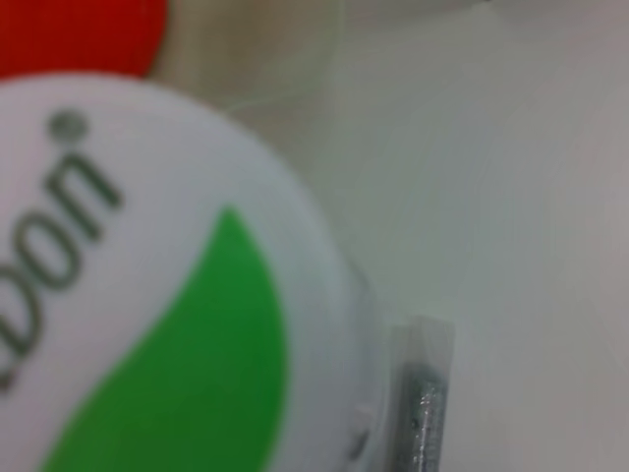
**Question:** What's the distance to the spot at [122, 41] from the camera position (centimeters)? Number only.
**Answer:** 20.4

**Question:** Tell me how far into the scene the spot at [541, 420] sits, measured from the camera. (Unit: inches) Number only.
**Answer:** 8.0

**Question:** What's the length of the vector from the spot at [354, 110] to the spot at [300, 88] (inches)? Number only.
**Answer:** 0.9

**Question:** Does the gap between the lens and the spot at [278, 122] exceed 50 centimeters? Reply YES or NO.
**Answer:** NO

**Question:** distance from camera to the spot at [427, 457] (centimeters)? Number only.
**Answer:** 19.7

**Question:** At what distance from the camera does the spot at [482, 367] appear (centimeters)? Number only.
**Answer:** 20.5

